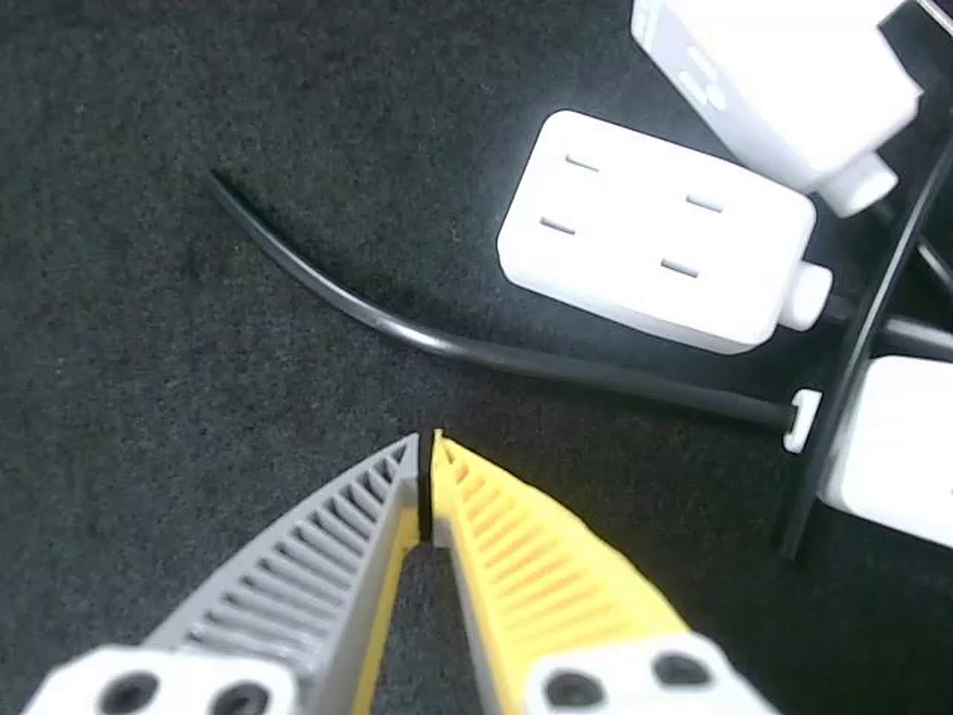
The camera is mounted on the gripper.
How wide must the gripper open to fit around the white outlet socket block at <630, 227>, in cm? 3.2 cm
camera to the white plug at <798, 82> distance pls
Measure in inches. 4.4 in, roughly.
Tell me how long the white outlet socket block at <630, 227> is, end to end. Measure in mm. It's about 57 mm long.
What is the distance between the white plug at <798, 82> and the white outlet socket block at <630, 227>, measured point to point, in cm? My estimate is 3.5 cm.
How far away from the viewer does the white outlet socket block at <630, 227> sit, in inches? Roughly 4.6 in.
